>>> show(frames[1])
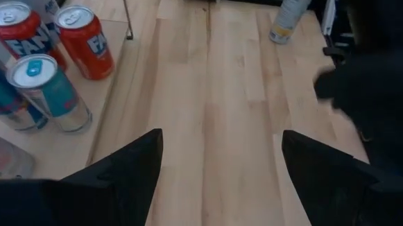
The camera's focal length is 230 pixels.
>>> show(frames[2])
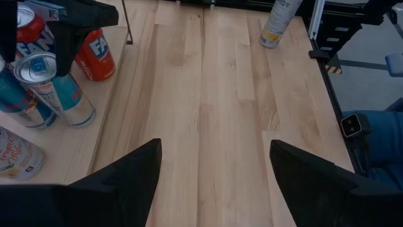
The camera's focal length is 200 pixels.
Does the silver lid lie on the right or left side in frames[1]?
Left
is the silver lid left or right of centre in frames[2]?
Left
